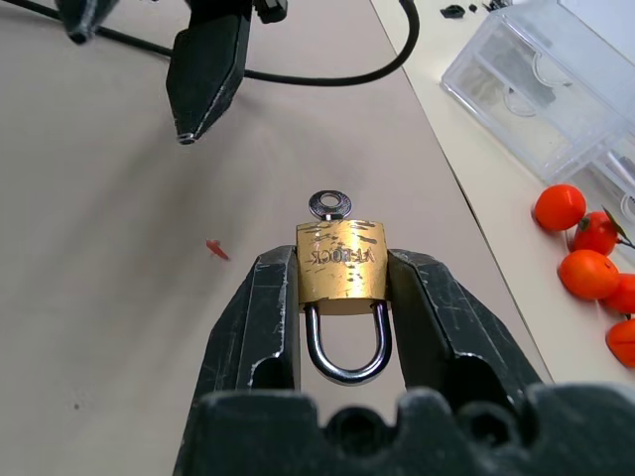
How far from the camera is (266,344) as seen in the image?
63 millimetres

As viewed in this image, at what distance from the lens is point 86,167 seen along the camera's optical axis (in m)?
0.205

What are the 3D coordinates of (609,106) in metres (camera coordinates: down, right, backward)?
(-0.115, 0.264, -0.345)

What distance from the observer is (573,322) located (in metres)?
0.297

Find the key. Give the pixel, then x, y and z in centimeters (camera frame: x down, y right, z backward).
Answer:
[327,205], at (-0.9, 0.4, -11.3)

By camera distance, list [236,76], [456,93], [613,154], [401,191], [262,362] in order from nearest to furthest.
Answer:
[262,362] → [236,76] → [401,191] → [613,154] → [456,93]

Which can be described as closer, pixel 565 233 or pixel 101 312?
pixel 101 312

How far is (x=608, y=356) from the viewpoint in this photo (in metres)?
0.292

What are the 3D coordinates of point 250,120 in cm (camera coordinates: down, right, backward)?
(-8.1, -4.4, -27.5)

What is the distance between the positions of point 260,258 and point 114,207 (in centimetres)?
13.8

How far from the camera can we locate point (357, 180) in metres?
0.286

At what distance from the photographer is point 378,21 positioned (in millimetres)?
449

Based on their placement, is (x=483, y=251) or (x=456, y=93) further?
(x=456, y=93)

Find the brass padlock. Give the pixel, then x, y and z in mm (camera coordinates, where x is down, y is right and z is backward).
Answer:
(342, 260), at (6, 7, -97)

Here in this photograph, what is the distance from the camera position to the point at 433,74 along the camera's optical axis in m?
0.432

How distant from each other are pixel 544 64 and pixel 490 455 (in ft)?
1.350

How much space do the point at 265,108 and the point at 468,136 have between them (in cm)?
21.8

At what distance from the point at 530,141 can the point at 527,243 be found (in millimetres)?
126

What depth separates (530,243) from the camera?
1.089ft
